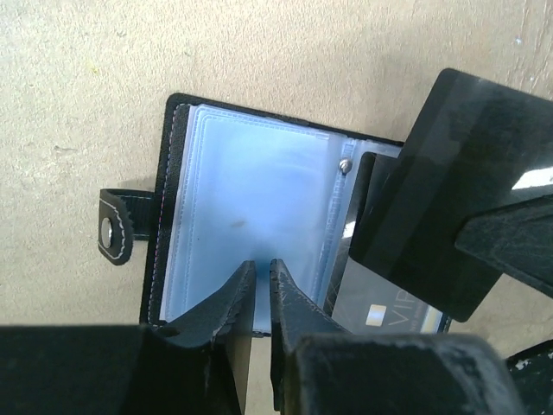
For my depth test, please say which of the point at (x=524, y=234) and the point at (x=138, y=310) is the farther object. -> Between the point at (x=524, y=234) and the point at (x=138, y=310), the one lying at greater depth is the point at (x=138, y=310).
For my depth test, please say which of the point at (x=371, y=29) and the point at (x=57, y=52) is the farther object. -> Between the point at (x=371, y=29) and the point at (x=57, y=52), the one lying at greater depth is the point at (x=371, y=29).
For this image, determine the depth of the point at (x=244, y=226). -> The point at (x=244, y=226) is at a depth of 5.6 in.
